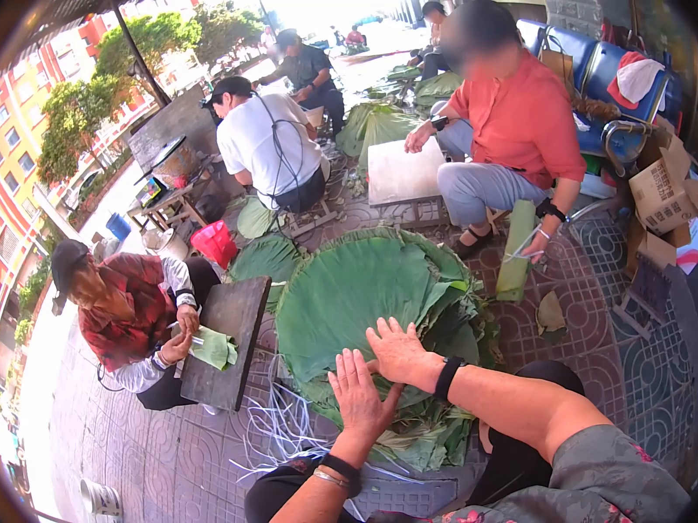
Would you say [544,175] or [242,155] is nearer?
[544,175]

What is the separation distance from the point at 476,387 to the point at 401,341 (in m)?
0.159

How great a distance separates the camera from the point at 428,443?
663 mm

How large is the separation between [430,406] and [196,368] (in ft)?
2.461

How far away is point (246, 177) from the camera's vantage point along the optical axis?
46.16 inches

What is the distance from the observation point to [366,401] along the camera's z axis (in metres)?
0.402

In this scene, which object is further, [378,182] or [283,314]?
[378,182]

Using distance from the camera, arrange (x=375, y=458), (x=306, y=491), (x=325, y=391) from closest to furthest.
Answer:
(x=306, y=491)
(x=325, y=391)
(x=375, y=458)

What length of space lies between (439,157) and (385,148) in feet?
0.893

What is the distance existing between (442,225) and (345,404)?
101.0 centimetres

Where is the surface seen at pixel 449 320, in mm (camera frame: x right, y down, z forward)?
(218, 128, 544)

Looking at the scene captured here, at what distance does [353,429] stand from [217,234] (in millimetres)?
1374

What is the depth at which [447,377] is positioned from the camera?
12.97 inches

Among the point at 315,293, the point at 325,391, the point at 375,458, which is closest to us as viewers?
the point at 325,391

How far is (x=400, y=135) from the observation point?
4.767 ft

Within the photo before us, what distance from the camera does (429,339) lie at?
505mm

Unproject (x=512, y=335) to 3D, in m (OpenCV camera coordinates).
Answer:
(0.581, 0.263, 0.801)

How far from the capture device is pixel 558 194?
649 millimetres

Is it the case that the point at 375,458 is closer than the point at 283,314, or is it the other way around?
the point at 283,314

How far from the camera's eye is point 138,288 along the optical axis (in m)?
0.755

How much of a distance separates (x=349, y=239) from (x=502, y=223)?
2.851 ft

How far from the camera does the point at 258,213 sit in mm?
1729

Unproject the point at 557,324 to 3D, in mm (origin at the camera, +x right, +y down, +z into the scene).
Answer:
(755, 229, 739)
